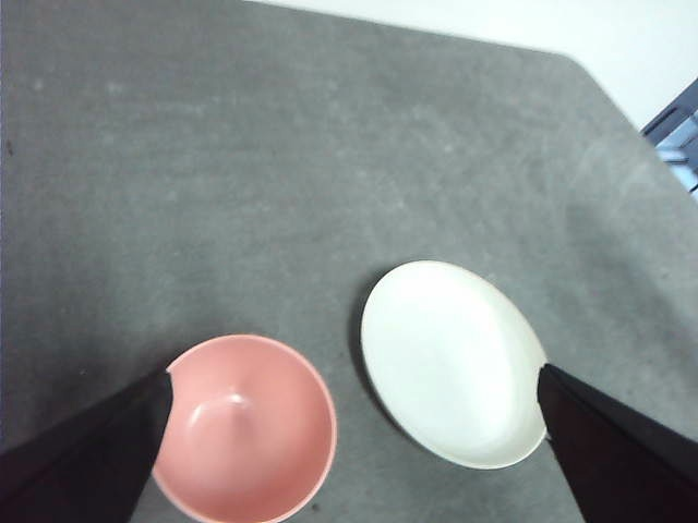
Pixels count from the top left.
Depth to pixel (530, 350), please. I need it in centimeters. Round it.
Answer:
50 cm from the camera.
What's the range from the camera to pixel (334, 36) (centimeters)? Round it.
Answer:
Maybe 73 cm.
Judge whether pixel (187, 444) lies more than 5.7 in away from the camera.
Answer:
yes
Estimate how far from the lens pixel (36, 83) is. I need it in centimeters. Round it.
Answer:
The camera is 46 cm from pixel (36, 83).
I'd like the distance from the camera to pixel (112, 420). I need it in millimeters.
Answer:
97 mm.
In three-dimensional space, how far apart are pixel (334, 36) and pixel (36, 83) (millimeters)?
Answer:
Around 410 mm, point to point.
